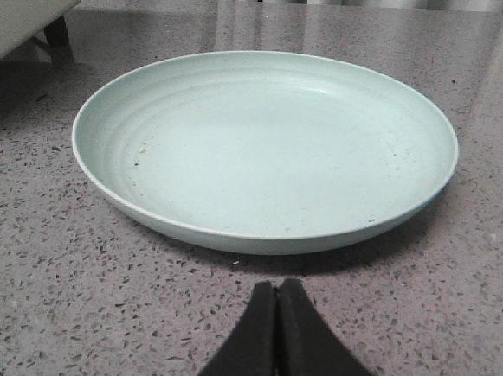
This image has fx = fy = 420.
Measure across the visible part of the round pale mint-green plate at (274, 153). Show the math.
True size ~ 18.2 cm
Edge pixels: (74, 152), (457, 152)
Apparent size = 457 - 74 = 383 px
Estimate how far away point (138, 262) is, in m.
0.181
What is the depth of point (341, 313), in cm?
16.5
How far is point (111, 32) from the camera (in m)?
0.417
